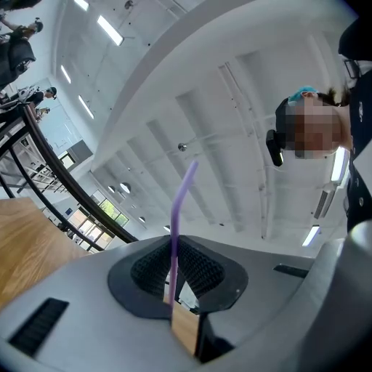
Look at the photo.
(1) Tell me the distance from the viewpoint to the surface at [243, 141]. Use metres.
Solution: 2.27 m.
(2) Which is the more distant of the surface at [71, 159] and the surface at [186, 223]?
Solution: The surface at [186, 223].
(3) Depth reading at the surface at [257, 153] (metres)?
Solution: 2.23 m.
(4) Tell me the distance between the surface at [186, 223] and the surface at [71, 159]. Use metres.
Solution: 7.09 m.
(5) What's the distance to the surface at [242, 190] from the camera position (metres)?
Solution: 3.28 m.
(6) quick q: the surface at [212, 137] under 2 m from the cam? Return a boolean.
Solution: False
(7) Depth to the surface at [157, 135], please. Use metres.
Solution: 3.48 m.
